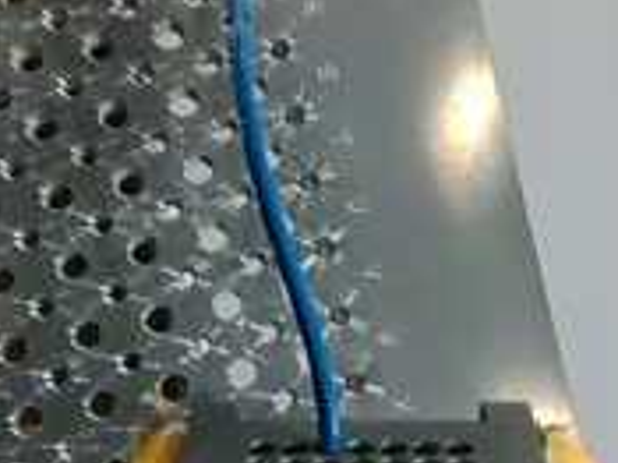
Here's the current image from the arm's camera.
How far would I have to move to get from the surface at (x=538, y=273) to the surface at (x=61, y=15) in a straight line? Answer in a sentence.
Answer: It comes to 156 millimetres.
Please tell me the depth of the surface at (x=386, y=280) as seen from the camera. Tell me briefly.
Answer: 305 millimetres from the camera.
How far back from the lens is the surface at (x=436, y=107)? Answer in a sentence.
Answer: Its depth is about 315 millimetres.
